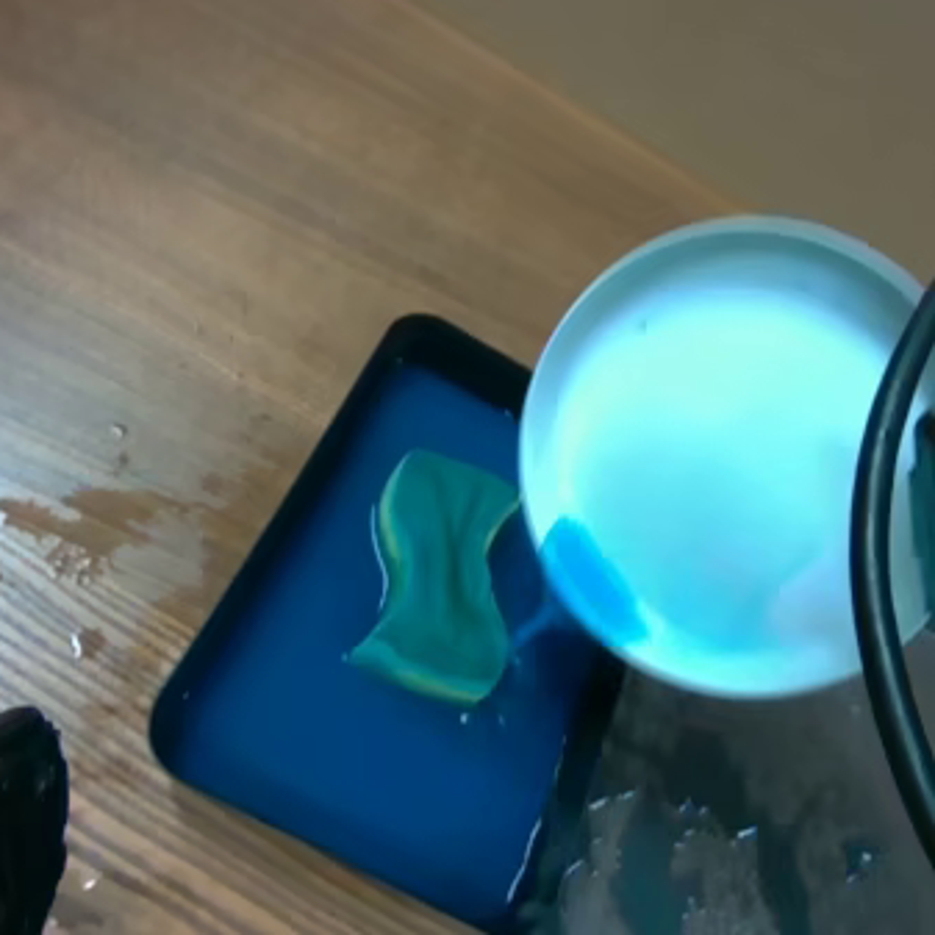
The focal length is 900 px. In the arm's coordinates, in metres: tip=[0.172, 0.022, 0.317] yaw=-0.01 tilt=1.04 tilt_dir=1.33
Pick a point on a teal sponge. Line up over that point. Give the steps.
Teal sponge: at (434, 581)
Going straight down, the gripper lands at: (214, 911)
Offset right in the image ≈ 0.076 m
Offset up in the image ≈ 0.143 m
Image right, in the arm's axes = (cos(yaw), sin(yaw)) = (cos(-0.01), sin(-0.01)) = (1.000, -0.010)
Image up, in the arm's axes = (-sin(yaw), cos(yaw)) = (0.010, 1.000)
Move = offset right · image right + offset up · image up = 0.076 · (1.000, -0.010) + 0.143 · (0.010, 1.000) = (0.077, 0.142) m
Target = tip + move = (0.172, 0.022) + (0.077, 0.142) = (0.249, 0.164) m
Length of the move = √(0.077² + 0.142²) = 0.162 m
Already lined up (within 0.02 m)? 0.162 ≥ 0.02, so no
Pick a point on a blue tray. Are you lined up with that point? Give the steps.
Blue tray: at (320, 686)
Going straight down, the gripper lands at: (214, 911)
Offset right in the image ≈ 0.032 m
Offset up in the image ≈ 0.093 m
Image right, in the arm's axes = (cos(yaw), sin(yaw)) = (cos(-0.01), sin(-0.01)) = (1.000, -0.010)
Image up, in the arm's axes = (-sin(yaw), cos(yaw)) = (0.010, 1.000)
Move = offset right · image right + offset up · image up = 0.032 · (1.000, -0.010) + 0.093 · (0.010, 1.000) = (0.033, 0.093) m
Target = tip + move = (0.172, 0.022) + (0.033, 0.093) = (0.205, 0.115) m
Length of the move = √(0.033² + 0.093²) = 0.099 m
Lined up (within 0.02 m)? 0.099 ≥ 0.02, so no
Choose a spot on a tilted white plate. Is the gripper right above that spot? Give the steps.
Tilted white plate: at (719, 464)
Going straight down, the gripper lands at: (214, 911)
Offset right in the image ≈ 0.139 m
Offset up in the image ≈ 0.140 m
Image right, in the arm's axes = (cos(yaw), sin(yaw)) = (cos(-0.01), sin(-0.01)) = (1.000, -0.010)
Image up, in the arm's axes = (-sin(yaw), cos(yaw)) = (0.010, 1.000)
Move = offset right · image right + offset up · image up = 0.139 · (1.000, -0.010) + 0.140 · (0.010, 1.000) = (0.140, 0.139) m
Target = tip + move = (0.172, 0.022) + (0.140, 0.139) = (0.312, 0.161) m
Length of the move = √(0.140² + 0.139²) = 0.197 m
Lined up (within 0.02 m)? 0.197 ≥ 0.02, so no
